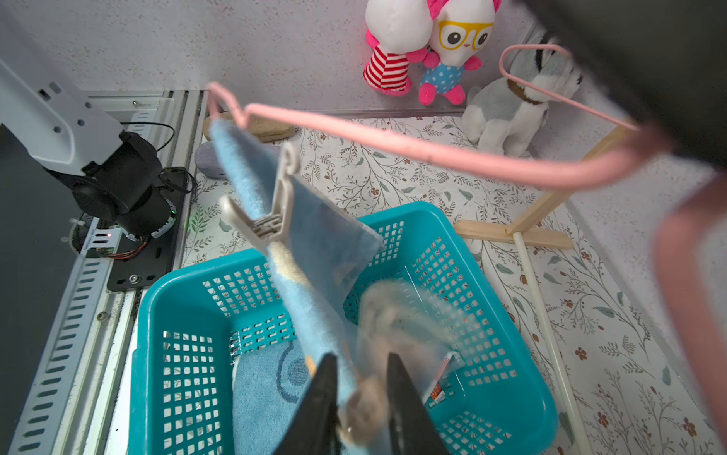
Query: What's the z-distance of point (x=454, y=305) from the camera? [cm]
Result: 34.4 cm
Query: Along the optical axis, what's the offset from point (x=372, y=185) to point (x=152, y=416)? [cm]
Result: -28.3 cm
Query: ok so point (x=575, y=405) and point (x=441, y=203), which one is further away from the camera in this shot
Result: Point (x=441, y=203)
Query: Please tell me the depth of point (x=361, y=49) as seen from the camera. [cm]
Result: 55.9 cm
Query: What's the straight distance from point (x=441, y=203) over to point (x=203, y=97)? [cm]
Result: 55.0 cm
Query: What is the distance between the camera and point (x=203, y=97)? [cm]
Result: 55.8 cm
